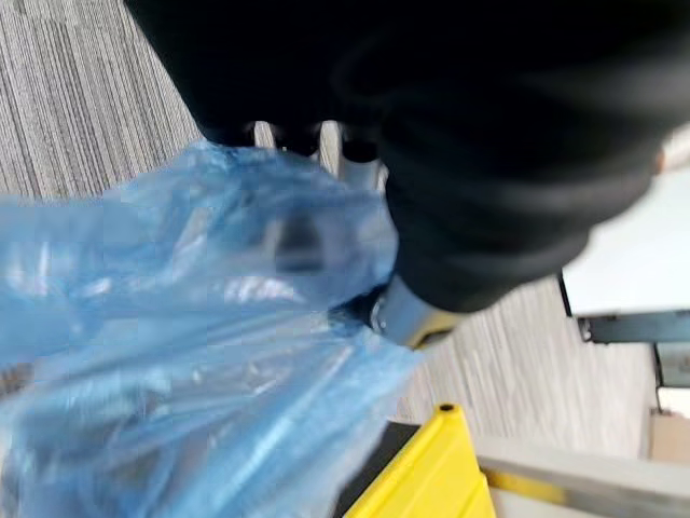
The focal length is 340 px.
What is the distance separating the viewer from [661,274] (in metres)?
2.015

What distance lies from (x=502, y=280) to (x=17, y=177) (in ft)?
2.098

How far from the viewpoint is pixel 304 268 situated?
0.115 meters

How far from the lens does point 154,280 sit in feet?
0.386

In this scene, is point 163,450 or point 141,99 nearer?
point 163,450

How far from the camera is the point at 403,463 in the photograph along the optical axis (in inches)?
15.34

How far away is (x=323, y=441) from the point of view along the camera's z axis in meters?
0.121

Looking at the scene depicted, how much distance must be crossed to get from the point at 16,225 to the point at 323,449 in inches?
5.26

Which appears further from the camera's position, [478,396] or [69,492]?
[478,396]

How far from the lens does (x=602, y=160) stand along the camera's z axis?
4.1 cm

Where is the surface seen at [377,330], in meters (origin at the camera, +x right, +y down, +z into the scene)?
(0.008, 0.017, 0.109)

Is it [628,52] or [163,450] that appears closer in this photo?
[628,52]

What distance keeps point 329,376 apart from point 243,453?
0.144ft

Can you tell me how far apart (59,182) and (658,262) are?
106.95 inches

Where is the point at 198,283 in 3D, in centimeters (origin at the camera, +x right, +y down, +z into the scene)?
(-5.3, 0.2, 11.6)

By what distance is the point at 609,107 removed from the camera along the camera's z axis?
0.124ft

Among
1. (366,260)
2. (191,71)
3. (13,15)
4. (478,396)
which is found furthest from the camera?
(478,396)

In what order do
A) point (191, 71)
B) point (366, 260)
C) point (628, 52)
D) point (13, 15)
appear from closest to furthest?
point (628, 52)
point (191, 71)
point (366, 260)
point (13, 15)

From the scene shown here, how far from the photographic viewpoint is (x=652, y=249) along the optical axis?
2.016 m

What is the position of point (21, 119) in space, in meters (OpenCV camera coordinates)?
(-0.459, -0.221, 0.462)

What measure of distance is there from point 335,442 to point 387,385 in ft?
0.092

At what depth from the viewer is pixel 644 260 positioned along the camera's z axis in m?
2.055

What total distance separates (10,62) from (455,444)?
0.790 m
